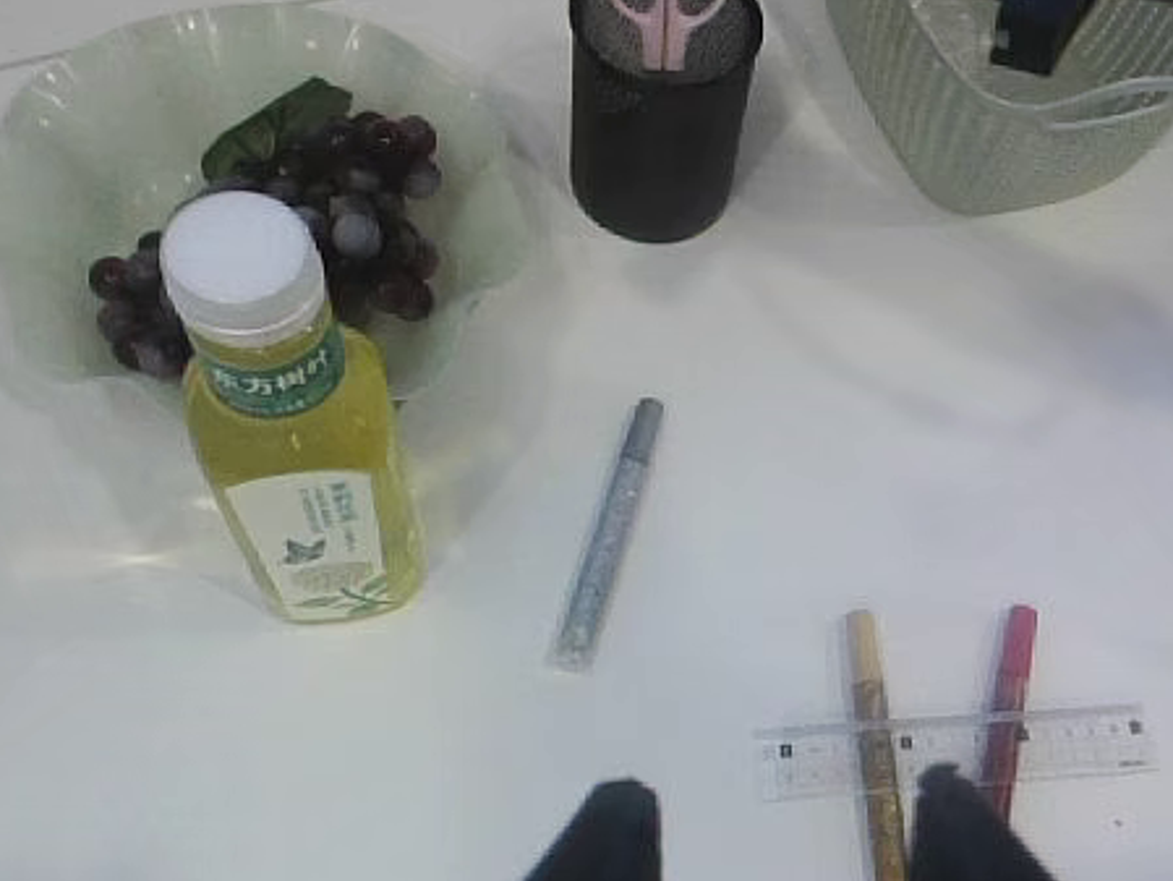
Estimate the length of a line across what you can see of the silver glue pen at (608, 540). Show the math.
Physical size ~ 12.9 cm
Opposite edges: (567, 670), (655, 399)
Apparent size = sqrt((655 - 567)**2 + (670 - 399)**2) = 285 px
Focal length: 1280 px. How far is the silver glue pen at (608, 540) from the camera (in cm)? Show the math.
Depth = focal length * physical size / apparent size = 1280 * 12.9 / 285 = 57.9 cm
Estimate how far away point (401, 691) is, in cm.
50.9
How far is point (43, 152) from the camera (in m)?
0.532
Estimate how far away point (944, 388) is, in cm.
61.3
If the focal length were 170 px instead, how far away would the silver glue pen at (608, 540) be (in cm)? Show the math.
Depth = focal length * physical size / apparent size = 170 * 12.9 / 285 = 7.7 cm
